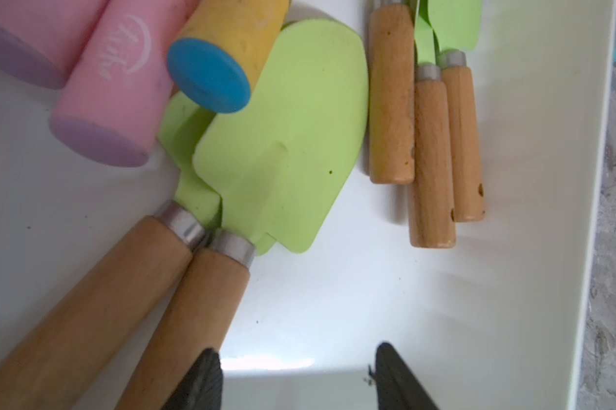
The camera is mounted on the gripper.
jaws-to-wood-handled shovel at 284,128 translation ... Left by 0.6cm, then up by 4.4cm, then forward by 6.3cm
